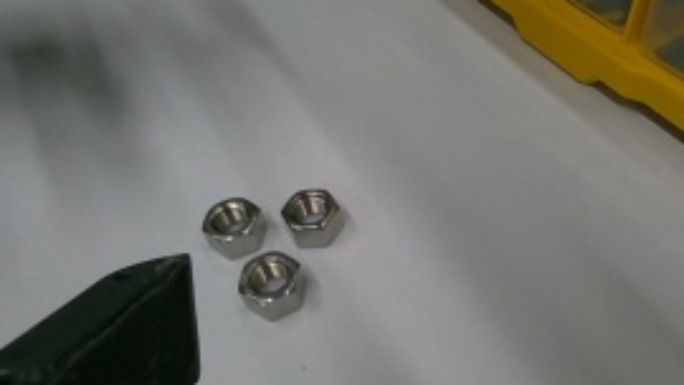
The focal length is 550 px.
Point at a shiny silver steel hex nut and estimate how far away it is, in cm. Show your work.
Position in the image: (274, 277)
Edge pixels: (244, 298), (302, 272)
Span in pixels = sqrt((302 - 244)^2 + (298 - 272)^2) = 64 px
True span ≈ 2.2 cm
Distance = focal length * true span / span in pixels = 550 * 2.2 / 64 = 18.9 cm
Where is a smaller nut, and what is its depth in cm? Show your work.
Position in the image: (234, 226)
Edge pixels: (208, 240), (260, 214)
Span in pixels = sqrt((260 - 208)^2 + (240 - 214)^2) = 58 px
True span ≈ 2.2 cm
Distance = focal length * true span / span in pixels = 550 * 2.2 / 58 = 20.9 cm
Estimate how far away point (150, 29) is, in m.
0.33
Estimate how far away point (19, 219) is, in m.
0.24
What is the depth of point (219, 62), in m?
0.30
